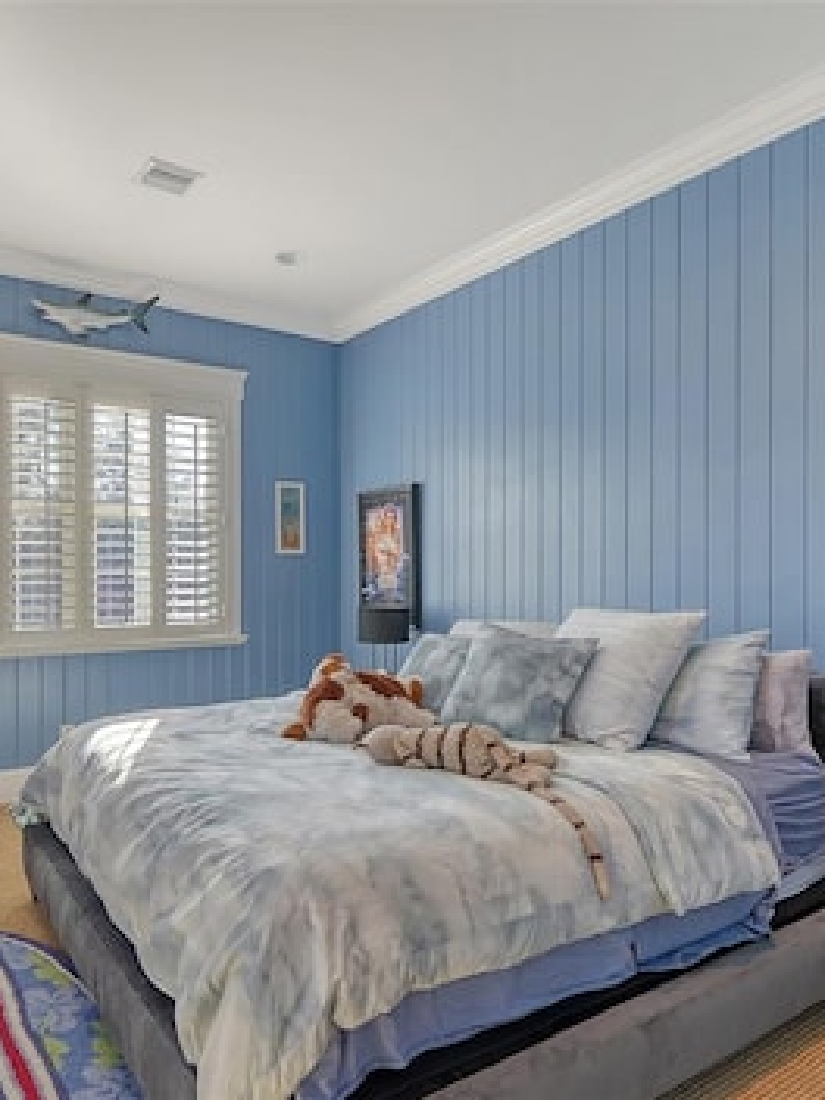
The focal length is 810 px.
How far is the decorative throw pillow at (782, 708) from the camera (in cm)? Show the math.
Edge pixels: (782, 650), (782, 753)
Physical size: about 31.5 cm
Size in pixels = 753 - 650 = 103 px
Distance from the camera = focal length * physical size / size in pixels = 810 * 31.5 / 103 = 247.7 cm
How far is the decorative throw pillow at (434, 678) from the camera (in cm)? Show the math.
Edge pixels: (465, 635), (429, 710)
Physical size: about 31.3 cm
Size in pixels = sqrt((465 - 429)^2 + (710 - 635)^2) = 83 px
Distance from the camera = focal length * physical size / size in pixels = 810 * 31.3 / 83 = 305.5 cm
